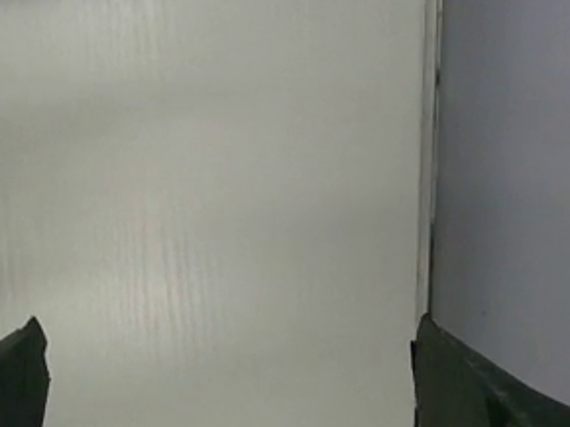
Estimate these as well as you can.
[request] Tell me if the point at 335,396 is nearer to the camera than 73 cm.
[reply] yep
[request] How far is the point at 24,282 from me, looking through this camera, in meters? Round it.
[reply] around 0.34 m
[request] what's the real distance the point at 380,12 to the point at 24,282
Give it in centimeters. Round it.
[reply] around 20 cm
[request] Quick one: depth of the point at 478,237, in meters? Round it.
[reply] around 0.39 m
